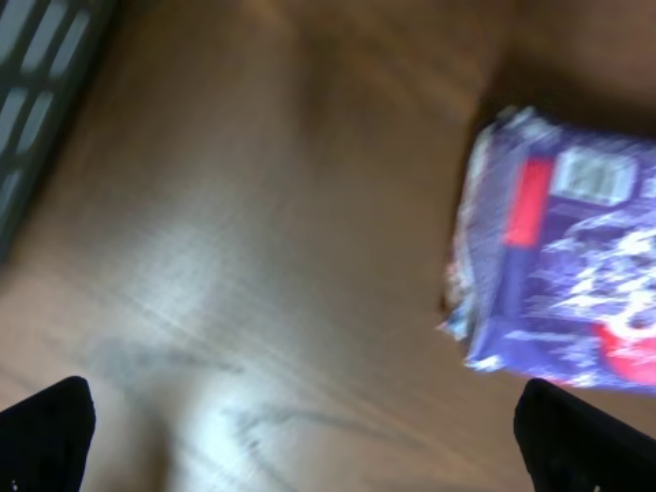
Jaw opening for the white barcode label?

About 0.022 m.

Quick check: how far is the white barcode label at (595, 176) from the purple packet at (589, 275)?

About 0.045 m.

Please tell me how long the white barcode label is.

About 0.035 m.

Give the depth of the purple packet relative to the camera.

About 0.202 m.

